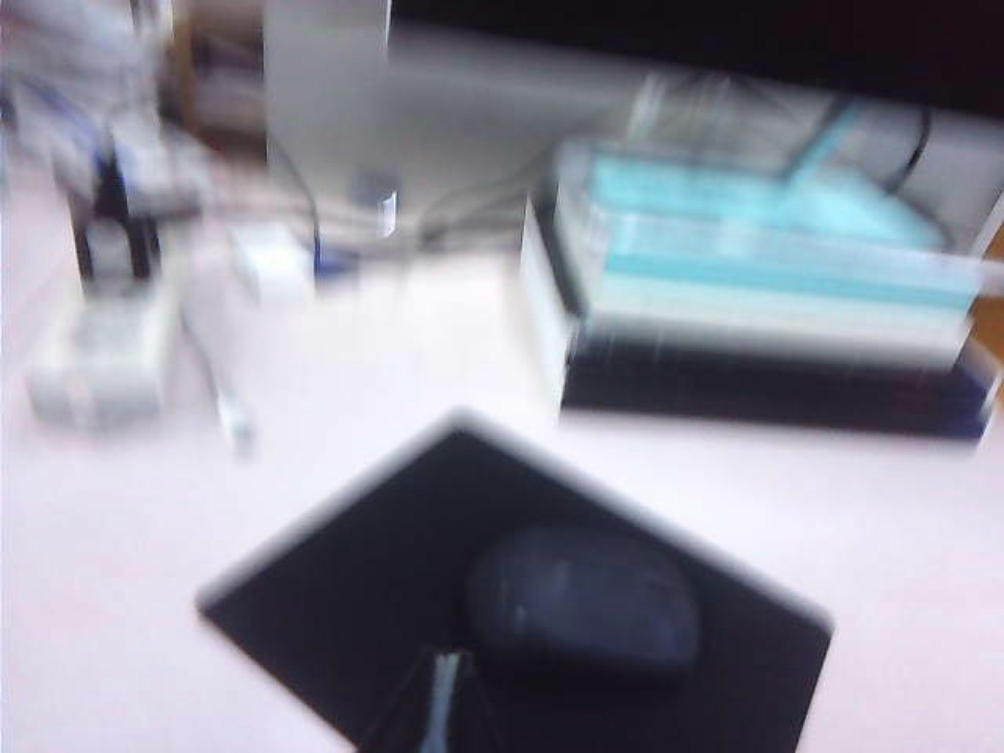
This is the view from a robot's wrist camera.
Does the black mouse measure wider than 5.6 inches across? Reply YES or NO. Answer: NO
